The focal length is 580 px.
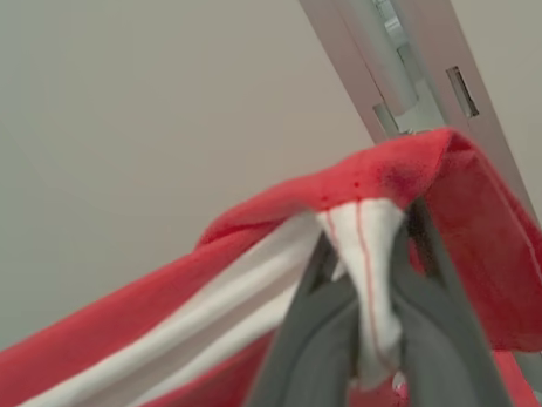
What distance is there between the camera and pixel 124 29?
1.169ft

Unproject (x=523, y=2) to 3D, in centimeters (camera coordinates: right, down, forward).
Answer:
(13.5, -10.7, 28.7)

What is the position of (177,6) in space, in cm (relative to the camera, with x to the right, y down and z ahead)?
(-5.4, -11.4, 34.0)

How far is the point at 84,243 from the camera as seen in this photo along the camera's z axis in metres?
0.469

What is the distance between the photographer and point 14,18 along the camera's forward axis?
37.2cm

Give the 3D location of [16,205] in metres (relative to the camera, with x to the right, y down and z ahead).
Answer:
(-0.187, 0.001, 0.462)

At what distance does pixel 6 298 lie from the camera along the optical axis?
20.81 inches

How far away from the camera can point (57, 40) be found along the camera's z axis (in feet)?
1.220

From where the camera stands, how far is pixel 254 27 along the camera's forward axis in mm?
336

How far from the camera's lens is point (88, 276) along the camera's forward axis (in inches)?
19.29

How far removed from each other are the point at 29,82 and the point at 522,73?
0.310 m

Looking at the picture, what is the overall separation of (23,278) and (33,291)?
0.047ft

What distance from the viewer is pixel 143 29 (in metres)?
0.353

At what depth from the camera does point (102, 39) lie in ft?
1.194
